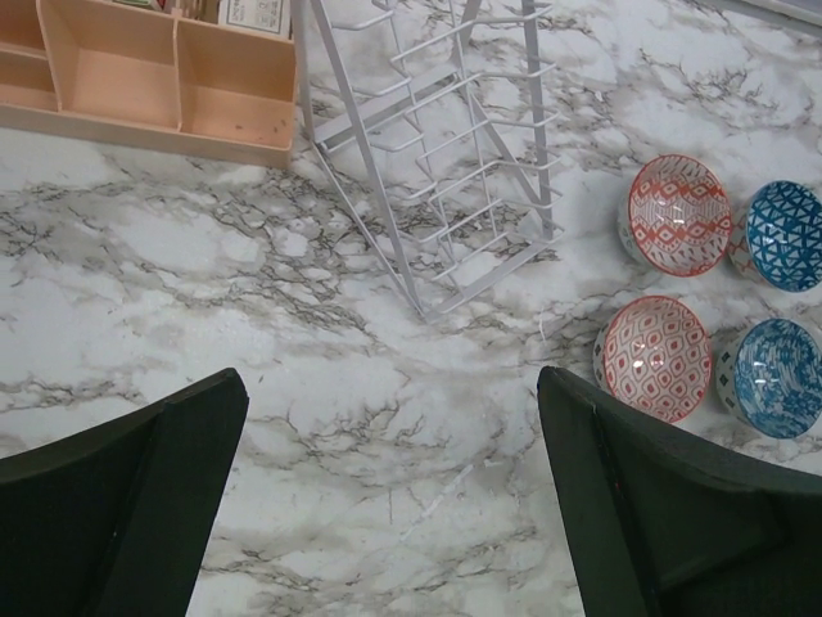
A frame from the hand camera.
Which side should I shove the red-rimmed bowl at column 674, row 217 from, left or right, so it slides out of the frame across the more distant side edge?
right
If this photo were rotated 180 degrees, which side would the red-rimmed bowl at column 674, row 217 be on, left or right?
left
